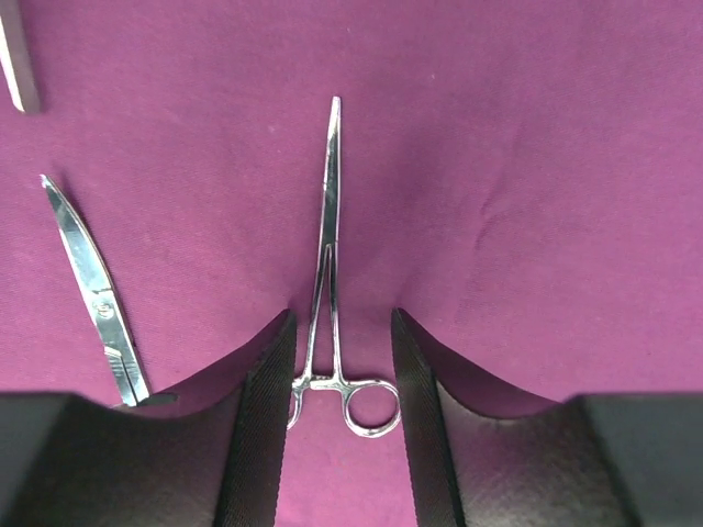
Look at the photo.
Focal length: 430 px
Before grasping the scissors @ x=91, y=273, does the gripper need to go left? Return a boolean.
true

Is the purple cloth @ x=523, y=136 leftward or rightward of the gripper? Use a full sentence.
To bring the tool in line with the purple cloth @ x=523, y=136, nudge it right.

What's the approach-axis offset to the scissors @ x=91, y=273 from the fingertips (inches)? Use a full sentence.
Depth-wise, along the approach, the scissors @ x=91, y=273 lies in front of the fingers by 0.2 inches.

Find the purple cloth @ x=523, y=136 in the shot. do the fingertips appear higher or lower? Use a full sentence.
The fingertips are lower in the shot.

